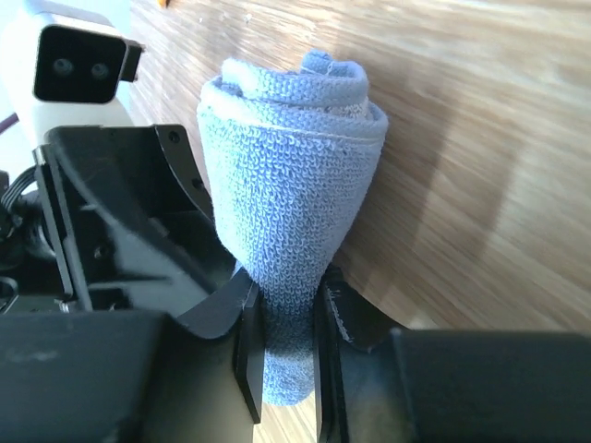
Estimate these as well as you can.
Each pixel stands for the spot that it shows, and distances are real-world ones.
Question: Now find how far pixel (327,228) is from pixel (118,238).
Answer: 4.2 in

Question: Along the viewing direction, how far away is pixel (327,228)?
Answer: 4.1 in

Question: Is pixel (9,235) further away from the camera than pixel (308,45)? (Y/N)
Answer: Y

Question: Is pixel (545,149) farther from the camera than pixel (118,238)? (Y/N)
Answer: N

